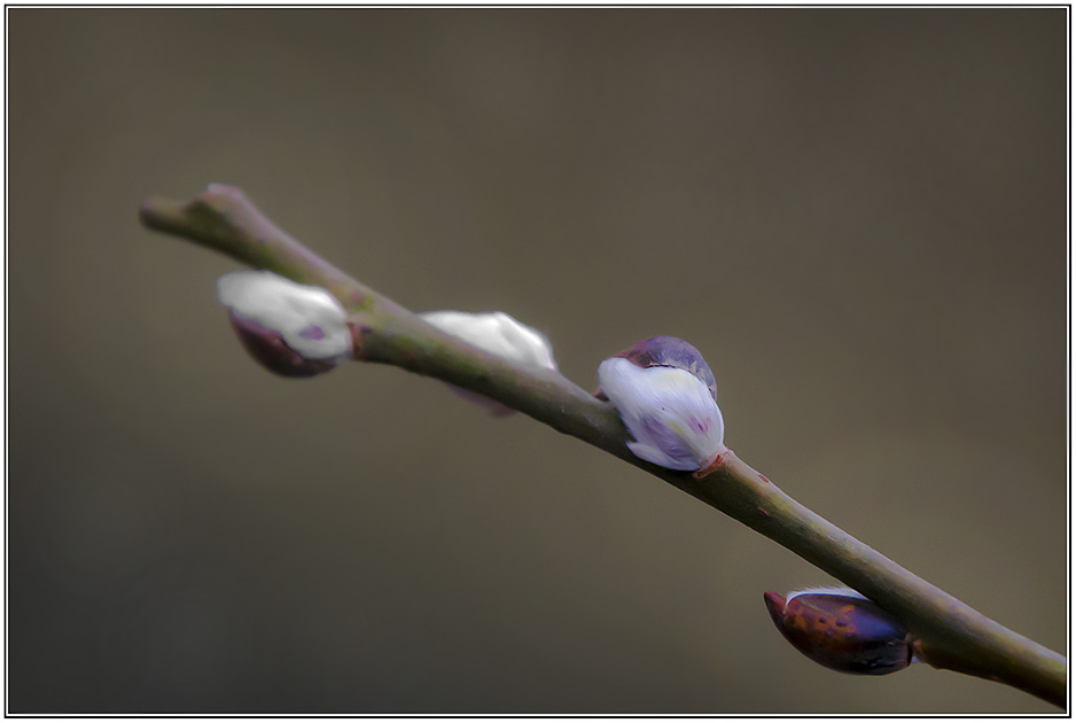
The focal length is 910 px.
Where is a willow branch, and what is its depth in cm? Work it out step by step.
Pixel: (608, 434)
Edges: (147, 200), (1062, 682)
Size in pixels = √((1062 - 147)² + (682 - 200)²) = 1034 px
Physical size ≈ 6.5 cm
Depth = focal length · physical size / size in pixels = 910 · 6.5 / 1034 = 5.7 cm
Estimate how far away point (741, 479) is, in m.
0.057
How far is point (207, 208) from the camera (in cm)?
5.9
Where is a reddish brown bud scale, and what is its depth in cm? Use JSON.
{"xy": [842, 631], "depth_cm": 5.7}
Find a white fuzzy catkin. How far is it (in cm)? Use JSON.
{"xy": [496, 335], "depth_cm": 6.1}
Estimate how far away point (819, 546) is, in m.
0.056
